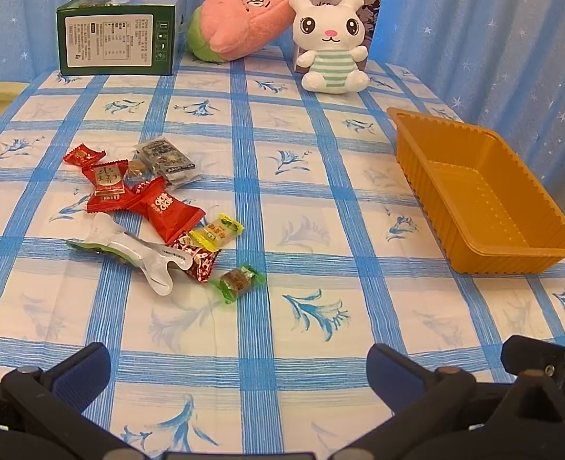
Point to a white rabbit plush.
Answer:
[331,45]

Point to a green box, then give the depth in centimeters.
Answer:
[118, 31], 55.2 centimeters

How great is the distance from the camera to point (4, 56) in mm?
971

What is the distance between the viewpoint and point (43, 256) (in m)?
0.317

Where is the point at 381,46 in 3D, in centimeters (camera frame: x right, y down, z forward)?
(26.1, -46.9, 91.0)

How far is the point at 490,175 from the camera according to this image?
0.563 m

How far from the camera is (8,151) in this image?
0.411 meters

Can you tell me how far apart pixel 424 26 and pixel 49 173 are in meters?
0.901

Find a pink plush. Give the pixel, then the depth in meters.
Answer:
(244,26), 0.642 meters

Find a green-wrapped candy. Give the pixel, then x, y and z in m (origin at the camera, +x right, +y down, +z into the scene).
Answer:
[236,282], at (-0.038, 0.044, 0.328)

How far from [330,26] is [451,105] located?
522 mm

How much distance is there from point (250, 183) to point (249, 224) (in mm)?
68

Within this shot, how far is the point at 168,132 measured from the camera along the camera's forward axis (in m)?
0.493

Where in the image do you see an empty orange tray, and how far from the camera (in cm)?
[486,192], 54.9 cm

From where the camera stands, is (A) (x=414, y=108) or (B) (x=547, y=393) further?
(A) (x=414, y=108)

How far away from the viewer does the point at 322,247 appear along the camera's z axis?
399 mm

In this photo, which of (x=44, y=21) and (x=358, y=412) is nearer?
(x=358, y=412)

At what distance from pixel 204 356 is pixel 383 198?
0.982 feet

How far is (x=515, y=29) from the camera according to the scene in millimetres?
761

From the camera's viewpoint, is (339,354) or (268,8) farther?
(268,8)

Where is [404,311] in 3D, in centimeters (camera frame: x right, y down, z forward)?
(11.8, 7.6, 35.7)

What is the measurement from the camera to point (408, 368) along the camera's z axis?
0.351 ft
